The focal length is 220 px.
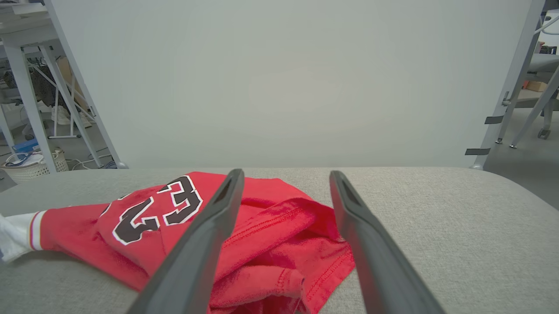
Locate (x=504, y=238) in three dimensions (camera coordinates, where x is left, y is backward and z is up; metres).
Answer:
(-0.268, -0.239, -0.097)

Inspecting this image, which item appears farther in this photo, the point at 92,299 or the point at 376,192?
the point at 376,192

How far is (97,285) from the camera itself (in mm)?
217

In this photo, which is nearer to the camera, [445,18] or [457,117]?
[445,18]

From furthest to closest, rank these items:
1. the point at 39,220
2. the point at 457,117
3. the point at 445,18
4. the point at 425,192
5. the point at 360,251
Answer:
the point at 457,117
the point at 445,18
the point at 425,192
the point at 39,220
the point at 360,251

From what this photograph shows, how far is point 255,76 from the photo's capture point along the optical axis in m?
0.566

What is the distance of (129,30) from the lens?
0.553m

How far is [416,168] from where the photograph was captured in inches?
16.45

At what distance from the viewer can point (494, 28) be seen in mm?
438

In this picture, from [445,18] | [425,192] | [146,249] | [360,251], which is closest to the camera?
[360,251]

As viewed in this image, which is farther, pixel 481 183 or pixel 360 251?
pixel 481 183

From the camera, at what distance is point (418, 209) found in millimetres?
292

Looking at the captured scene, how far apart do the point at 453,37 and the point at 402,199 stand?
1.368 feet

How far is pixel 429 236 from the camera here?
24.9cm

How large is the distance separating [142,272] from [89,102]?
73.9 cm

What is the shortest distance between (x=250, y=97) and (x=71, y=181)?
45.3cm

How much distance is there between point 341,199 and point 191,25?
2.004 ft

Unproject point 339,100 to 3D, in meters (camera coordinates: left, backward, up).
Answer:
(-0.163, -0.565, 0.150)

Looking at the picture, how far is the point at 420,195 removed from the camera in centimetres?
32.1

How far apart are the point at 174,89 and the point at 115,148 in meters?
0.366

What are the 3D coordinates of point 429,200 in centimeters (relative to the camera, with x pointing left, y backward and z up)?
(-22.1, -30.8, -6.5)

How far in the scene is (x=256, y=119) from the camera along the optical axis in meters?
0.625

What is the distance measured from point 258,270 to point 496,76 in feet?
2.250
